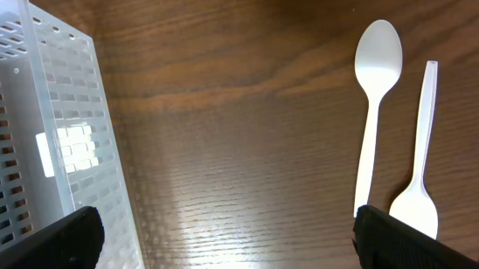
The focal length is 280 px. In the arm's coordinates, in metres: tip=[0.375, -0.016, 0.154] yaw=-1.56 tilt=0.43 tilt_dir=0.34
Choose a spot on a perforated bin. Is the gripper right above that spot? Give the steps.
Perforated bin: pixel (34, 165)
Where the gripper would land: (250, 160)
Offset right in the picture ≈ -0.219 m
Offset up in the picture ≈ -0.012 m
Picture right, in the arm's axes = (cos(yaw), sin(yaw)) = (cos(-1.56), sin(-1.56)) = (0.011, -1.000)
Picture up, in the arm's axes = (-sin(yaw), cos(yaw)) = (1.000, 0.011)
Move = offset right * picture right + offset up * picture up = -0.219 * (0.011, -1.000) + (-0.012) * (1.000, 0.011) = (-0.014, 0.219) m
Target = tip + move = (0.375, -0.016) + (-0.014, 0.219) = (0.361, 0.203) m
Distance to move = sqrt((-0.014)^2 + 0.219^2) = 0.219 m
Lined up (within 0.02 m)? 0.219 >= 0.02, so no
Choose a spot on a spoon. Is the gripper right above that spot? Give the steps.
Spoon: pixel (378, 65)
Where the gripper would land: (250, 160)
Offset right in the picture ≈ 0.106 m
Offset up in the picture ≈ 0.083 m
Picture right, in the arm's axes = (cos(yaw), sin(yaw)) = (cos(-1.56), sin(-1.56)) = (0.011, -1.000)
Picture up, in the arm's axes = (-sin(yaw), cos(yaw)) = (1.000, 0.011)
Move = offset right * picture right + offset up * picture up = 0.106 * (0.011, -1.000) + 0.083 * (1.000, 0.011) = (0.084, -0.105) m
Target = tip + move = (0.375, -0.016) + (0.084, -0.105) = (0.459, -0.121) m
Distance to move = sqrt(0.084^2 + (-0.105)^2) = 0.134 m
Lined up (within 0.02 m)? 0.134 >= 0.02, so no
